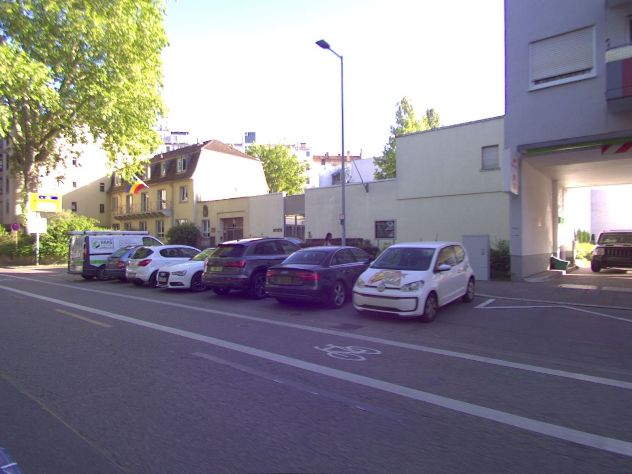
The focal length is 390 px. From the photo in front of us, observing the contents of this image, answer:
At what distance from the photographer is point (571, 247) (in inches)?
735

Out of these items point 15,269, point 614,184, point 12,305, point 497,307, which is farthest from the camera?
point 15,269

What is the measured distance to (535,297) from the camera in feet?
32.5

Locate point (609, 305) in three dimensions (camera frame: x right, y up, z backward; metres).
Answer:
(6.27, -1.43, -8.93)

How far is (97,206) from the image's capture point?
47.4 metres

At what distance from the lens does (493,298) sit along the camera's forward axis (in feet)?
32.6

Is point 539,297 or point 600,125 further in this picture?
point 600,125

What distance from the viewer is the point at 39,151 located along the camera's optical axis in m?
30.0

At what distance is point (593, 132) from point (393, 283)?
26.0ft

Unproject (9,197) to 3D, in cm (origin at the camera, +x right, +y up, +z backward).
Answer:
(-3415, 427, -4158)

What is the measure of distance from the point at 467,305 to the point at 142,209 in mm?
42084

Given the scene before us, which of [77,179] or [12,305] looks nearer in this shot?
[12,305]

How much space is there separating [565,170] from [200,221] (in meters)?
30.7

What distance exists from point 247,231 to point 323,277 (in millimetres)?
25572

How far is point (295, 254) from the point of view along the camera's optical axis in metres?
9.89

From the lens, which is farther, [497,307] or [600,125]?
[600,125]

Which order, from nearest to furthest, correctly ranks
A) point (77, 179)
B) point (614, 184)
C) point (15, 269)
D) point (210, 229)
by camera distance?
point (614, 184)
point (15, 269)
point (210, 229)
point (77, 179)

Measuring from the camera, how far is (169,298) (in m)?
11.5

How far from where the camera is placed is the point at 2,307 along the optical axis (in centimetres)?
911

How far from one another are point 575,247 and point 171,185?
34723 millimetres

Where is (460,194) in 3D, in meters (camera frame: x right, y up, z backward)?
(8.04, 2.31, -22.67)

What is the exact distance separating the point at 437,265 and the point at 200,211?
108 feet

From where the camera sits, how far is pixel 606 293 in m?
10.0
